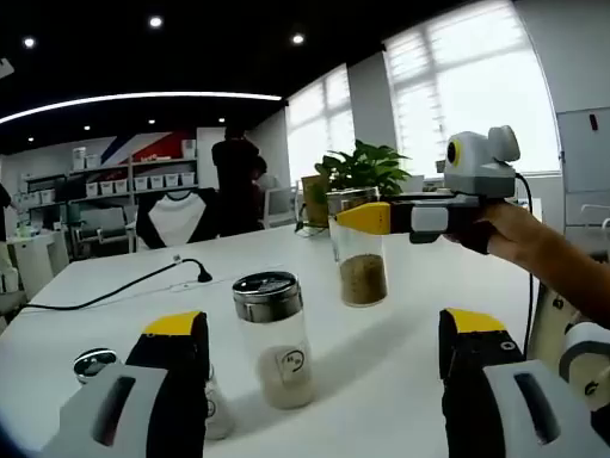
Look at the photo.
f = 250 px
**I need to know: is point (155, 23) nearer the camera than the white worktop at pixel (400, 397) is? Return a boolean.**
false

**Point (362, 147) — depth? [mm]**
Measured from the camera, point (362, 147) is 951 mm away.

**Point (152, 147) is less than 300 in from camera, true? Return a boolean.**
true

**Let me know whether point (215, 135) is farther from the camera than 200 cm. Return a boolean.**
true

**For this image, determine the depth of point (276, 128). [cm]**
Point (276, 128) sits 462.6 cm from the camera.

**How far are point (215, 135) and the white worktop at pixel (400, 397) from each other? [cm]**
From point (215, 135) to the white worktop at pixel (400, 397) it is 554.7 cm.

